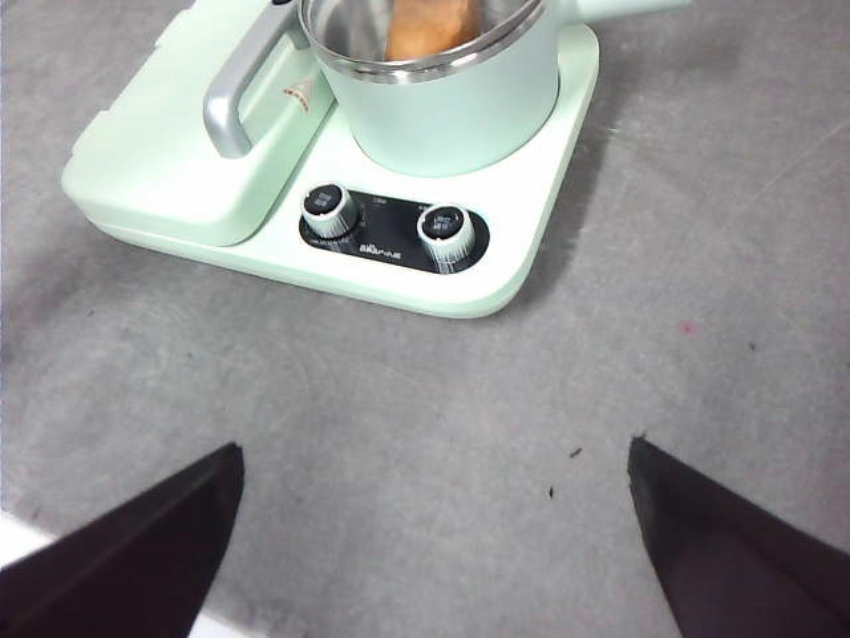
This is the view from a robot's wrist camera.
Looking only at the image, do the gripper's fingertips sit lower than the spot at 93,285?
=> yes
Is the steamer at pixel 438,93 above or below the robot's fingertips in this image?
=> above
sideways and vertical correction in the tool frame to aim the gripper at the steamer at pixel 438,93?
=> 0.2 cm to the right, 6.7 cm up
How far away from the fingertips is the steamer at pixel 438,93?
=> about 27.5 cm
